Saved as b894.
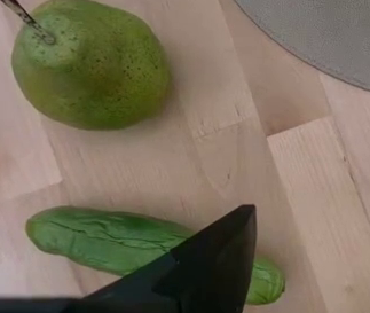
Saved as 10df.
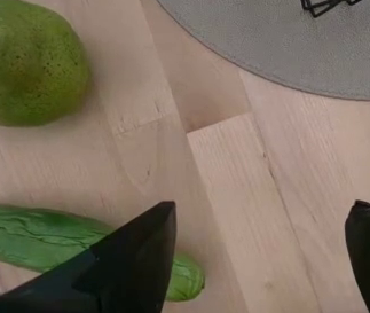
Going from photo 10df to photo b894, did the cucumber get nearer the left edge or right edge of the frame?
right edge
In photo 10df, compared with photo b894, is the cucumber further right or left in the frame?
left
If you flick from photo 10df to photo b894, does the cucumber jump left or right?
right
